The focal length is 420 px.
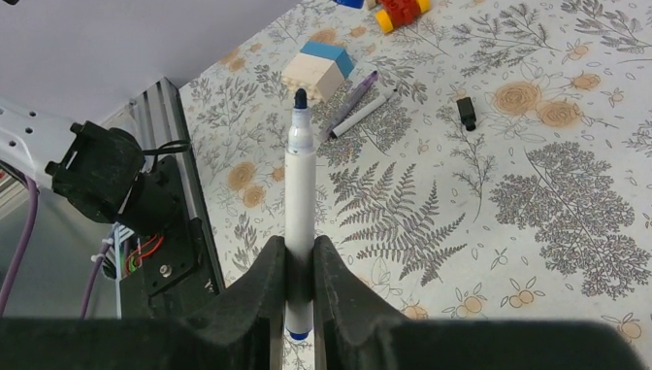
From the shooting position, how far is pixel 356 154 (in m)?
0.441

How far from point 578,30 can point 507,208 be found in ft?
0.646

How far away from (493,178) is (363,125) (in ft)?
0.493

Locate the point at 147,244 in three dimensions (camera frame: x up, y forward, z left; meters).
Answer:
(-0.071, 0.488, 0.213)

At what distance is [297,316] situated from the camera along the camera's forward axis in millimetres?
133

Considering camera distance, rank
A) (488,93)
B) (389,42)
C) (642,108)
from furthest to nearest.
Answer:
(389,42) > (488,93) > (642,108)

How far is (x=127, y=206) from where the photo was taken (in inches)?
17.47

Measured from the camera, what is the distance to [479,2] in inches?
18.98

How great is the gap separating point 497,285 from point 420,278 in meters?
0.057

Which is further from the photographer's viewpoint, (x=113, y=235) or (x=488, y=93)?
(x=113, y=235)

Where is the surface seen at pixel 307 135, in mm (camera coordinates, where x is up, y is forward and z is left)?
(14, 115, 5)

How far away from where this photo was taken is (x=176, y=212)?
19.48 inches

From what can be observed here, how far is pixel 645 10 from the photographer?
1.275 feet

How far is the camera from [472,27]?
0.465 meters

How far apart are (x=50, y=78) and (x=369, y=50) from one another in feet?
1.673

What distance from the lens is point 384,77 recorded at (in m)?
0.483

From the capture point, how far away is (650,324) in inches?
10.62

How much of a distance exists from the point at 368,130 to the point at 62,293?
446mm

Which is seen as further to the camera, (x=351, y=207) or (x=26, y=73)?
(x=26, y=73)

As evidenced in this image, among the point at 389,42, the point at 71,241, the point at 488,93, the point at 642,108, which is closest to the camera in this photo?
the point at 642,108

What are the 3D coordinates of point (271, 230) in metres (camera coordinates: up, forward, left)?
(-0.048, 0.436, 0.058)

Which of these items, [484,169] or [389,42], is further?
[389,42]

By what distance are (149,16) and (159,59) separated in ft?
0.245
